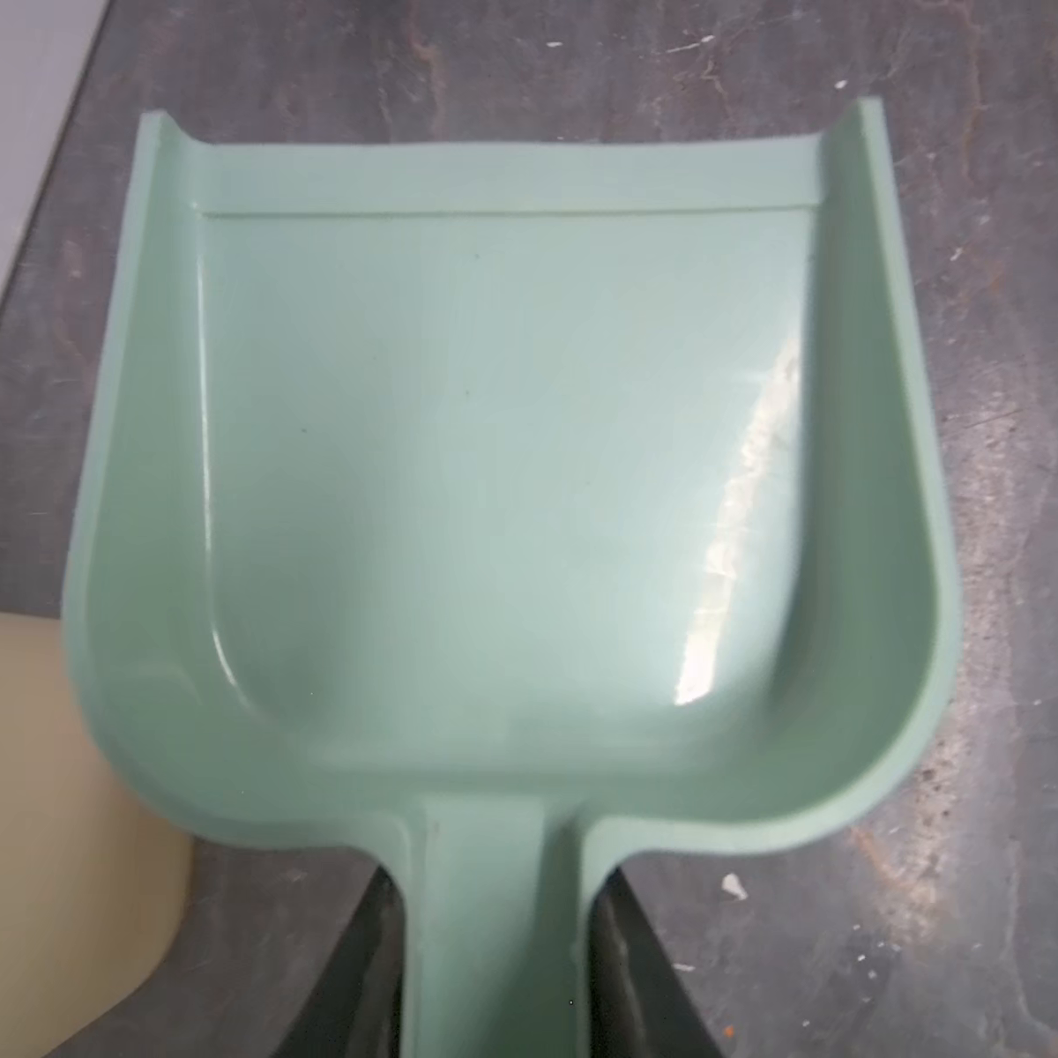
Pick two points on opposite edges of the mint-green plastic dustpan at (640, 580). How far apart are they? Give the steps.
Physical span ≈ 13.5 cm
Endpoints: (66, 591), (956, 575)
Span in the image = sqrt((956 - 66)^2 + (591 - 575)^2) = 890 px
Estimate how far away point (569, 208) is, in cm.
11.7
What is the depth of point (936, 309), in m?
0.276
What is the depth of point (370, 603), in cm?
11.5
